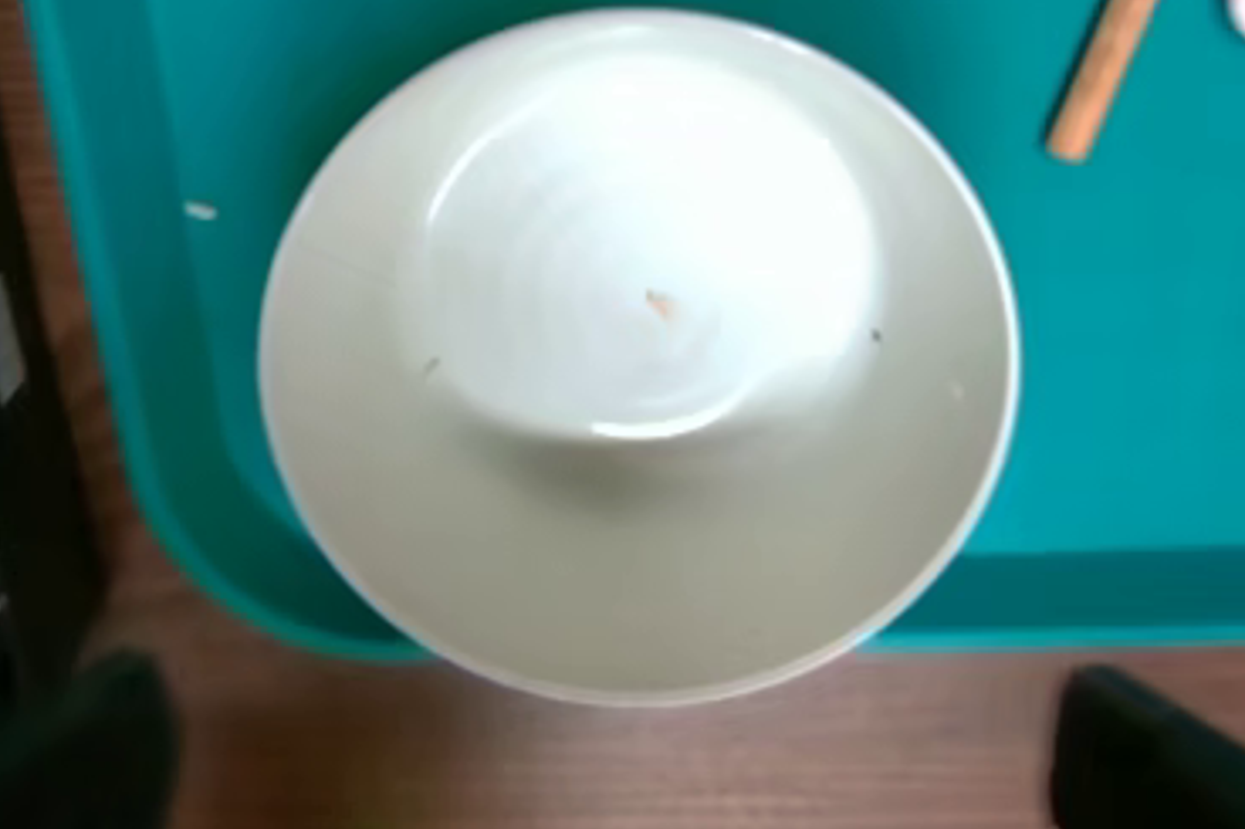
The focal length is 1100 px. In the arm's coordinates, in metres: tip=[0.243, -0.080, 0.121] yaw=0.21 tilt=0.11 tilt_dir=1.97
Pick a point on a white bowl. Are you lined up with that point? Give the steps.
White bowl: pixel (637, 329)
Going straight down, the gripper lands at: (624, 273)
Error right in the picture ≈ 0.003 m
Error up in the picture ≈ -0.012 m
Picture right, in the arm's axes = (cos(yaw), sin(yaw)) = (cos(0.21), sin(0.21)) = (0.978, 0.208)
Picture up, in the arm's axes = (-sin(yaw), cos(yaw)) = (-0.208, 0.978)
Move = error right × picture right + error up × picture up = 0.003 × (0.978, 0.208) + (-0.012) × (-0.208, 0.978) = (0.005, -0.011) m
Goal = tip + move = (0.243, -0.080) + (0.005, -0.011) = (0.248, -0.091) m
Distance to move = √(0.005² + (-0.011)²) = 0.012 m
Lined up (within 0.02 m)? 0.012 < 0.02, so yes
